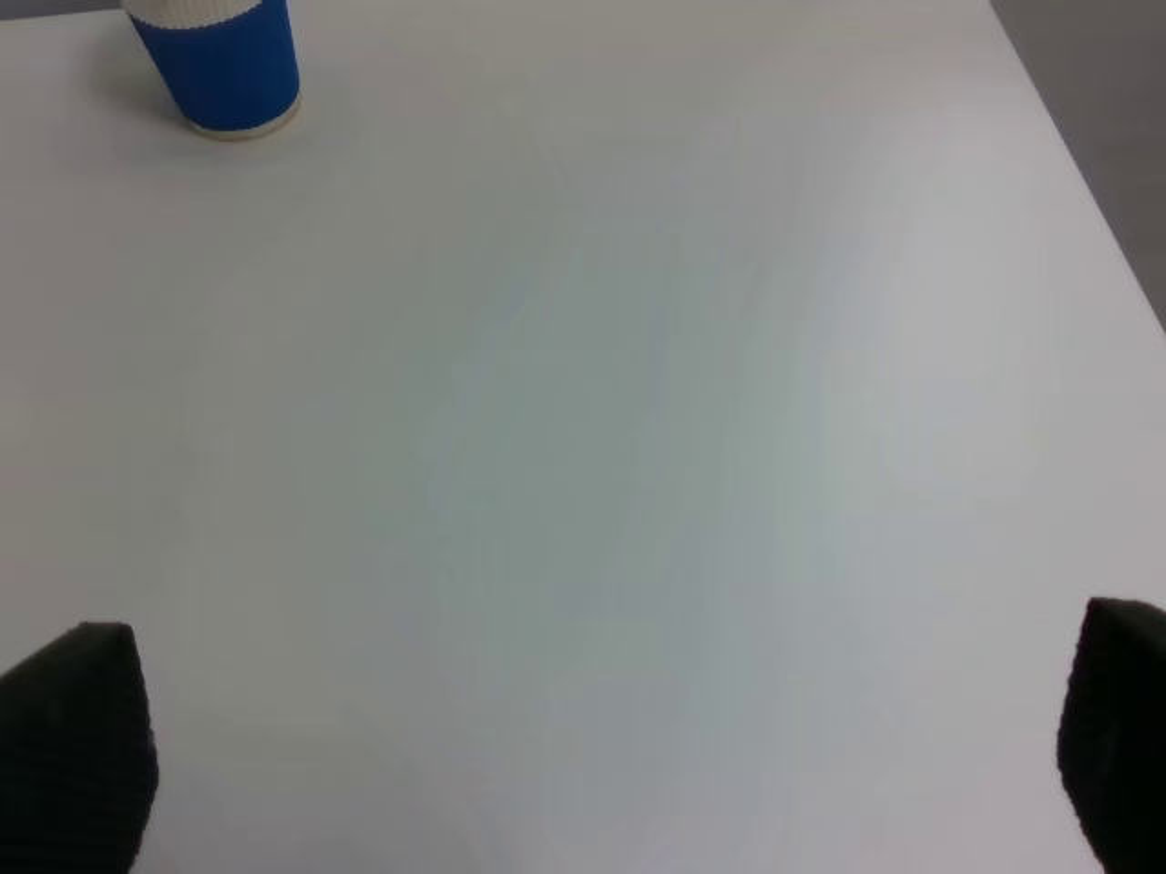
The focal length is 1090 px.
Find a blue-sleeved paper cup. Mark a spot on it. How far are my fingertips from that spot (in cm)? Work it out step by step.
Where the fingertips would meet: pixel (621, 725), depth ≈ 12.0 cm
Blue-sleeved paper cup: pixel (219, 64), depth ≈ 47.2 cm
Forward = object depth - fingertip depth = 47.2 - 12.0 = 35.2 cm
Right of the fingertips ≈ -15.8 cm
Down from the fingertips ≈ -19.2 cm
Straight-line distance = √(forward² + right² + down²) = √(35.2² + (-15.8)² + (-19.2)²) = 43.1 cm
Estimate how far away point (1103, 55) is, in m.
0.562
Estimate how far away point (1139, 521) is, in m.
0.364
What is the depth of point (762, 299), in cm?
43.5
